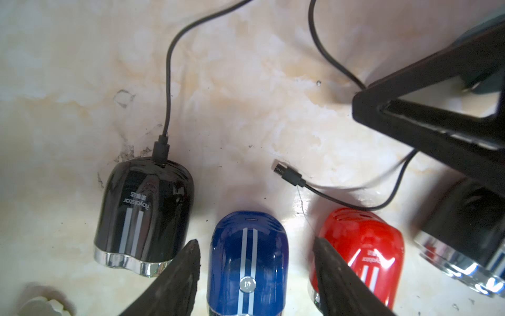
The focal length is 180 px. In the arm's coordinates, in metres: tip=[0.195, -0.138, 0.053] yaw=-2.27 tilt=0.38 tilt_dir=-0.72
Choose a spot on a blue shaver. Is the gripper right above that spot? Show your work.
Blue shaver: pixel (248, 254)
Spot straight below the gripper: (254, 236)
Gap right in the picture ≈ -0.004 m
Gap up in the picture ≈ -0.010 m
Picture right, in the arm's axes = (cos(yaw), sin(yaw)) = (cos(-2.27), sin(-2.27)) = (-0.644, -0.765)
Picture up, in the arm's axes = (-sin(yaw), cos(yaw)) = (0.765, -0.644)
Move = gap right × picture right + gap up × picture up = -0.004 × (-0.644, -0.765) + (-0.010) × (0.765, -0.644) = (-0.005, 0.010) m
Target = tip + move = (0.195, -0.138) + (-0.005, 0.010) = (0.190, -0.128) m
Length of the move = √((-0.005)² + 0.010²) = 0.011 m
Lined up (within 0.02 m)? 0.011 < 0.02, so yes
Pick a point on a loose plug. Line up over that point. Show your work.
Loose plug: pixel (286, 174)
Spot straight below the gripper: (254, 236)
Gap right in the picture ≈ 0.023 m
Gap up in the picture ≈ 0.031 m
Picture right, in the arm's axes = (cos(yaw), sin(yaw)) = (cos(-2.27), sin(-2.27)) = (-0.644, -0.765)
Picture up, in the arm's axes = (-sin(yaw), cos(yaw)) = (0.765, -0.644)
Move = gap right × picture right + gap up × picture up = 0.023 × (-0.644, -0.765) + 0.031 × (0.765, -0.644) = (0.009, -0.038) m
Target = tip + move = (0.195, -0.138) + (0.009, -0.038) = (0.204, -0.176) m
Length of the move = √(0.009² + (-0.038)²) = 0.039 m
Lined up already (within 0.02 m)? 0.039 ≥ 0.02, so no
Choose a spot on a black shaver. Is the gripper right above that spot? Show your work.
Black shaver: pixel (145, 207)
Spot straight below the gripper: (254, 236)
Gap right in the picture ≈ -0.066 m
Gap up in the picture ≈ 0.018 m
Picture right, in the arm's axes = (cos(yaw), sin(yaw)) = (cos(-2.27), sin(-2.27)) = (-0.644, -0.765)
Picture up, in the arm's axes = (-sin(yaw), cos(yaw)) = (0.765, -0.644)
Move = gap right × picture right + gap up × picture up = -0.066 × (-0.644, -0.765) + 0.018 × (0.765, -0.644) = (0.056, 0.039) m
Target = tip + move = (0.195, -0.138) + (0.056, 0.039) = (0.251, -0.099) m
Length of the move = √(0.056² + 0.039²) = 0.068 m
Lined up (within 0.02 m)? 0.068 ≥ 0.02, so no
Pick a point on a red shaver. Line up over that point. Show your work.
Red shaver: pixel (360, 246)
Spot straight below the gripper: (254, 236)
Gap right in the picture ≈ 0.068 m
Gap up in the picture ≈ -0.007 m
Picture right, in the arm's axes = (cos(yaw), sin(yaw)) = (cos(-2.27), sin(-2.27)) = (-0.644, -0.765)
Picture up, in the arm's axes = (-sin(yaw), cos(yaw)) = (0.765, -0.644)
Move = gap right × picture right + gap up × picture up = 0.068 × (-0.644, -0.765) + (-0.007) × (0.765, -0.644) = (-0.049, -0.048) m
Target = tip + move = (0.195, -0.138) + (-0.049, -0.048) = (0.146, -0.186) m
Length of the move = √((-0.049)² + (-0.048)²) = 0.069 m
Lined up already (within 0.02 m)? 0.069 ≥ 0.02, so no
